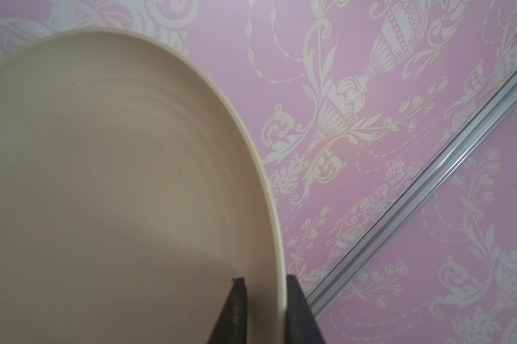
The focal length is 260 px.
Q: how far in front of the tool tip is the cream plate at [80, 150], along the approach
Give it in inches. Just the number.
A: 1.8
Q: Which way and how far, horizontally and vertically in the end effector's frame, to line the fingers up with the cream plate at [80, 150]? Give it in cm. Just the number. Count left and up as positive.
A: [8.4, 3.1]
